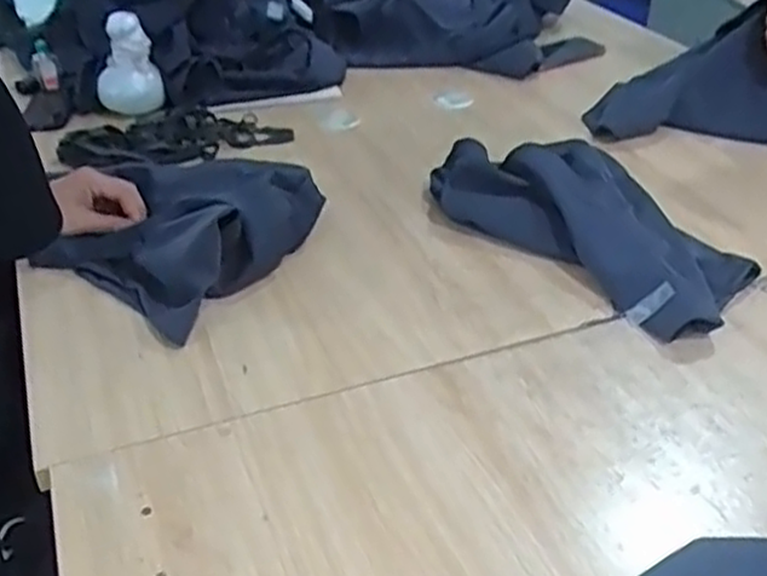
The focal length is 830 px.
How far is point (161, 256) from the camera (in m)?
0.95
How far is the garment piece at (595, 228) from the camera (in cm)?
98.9
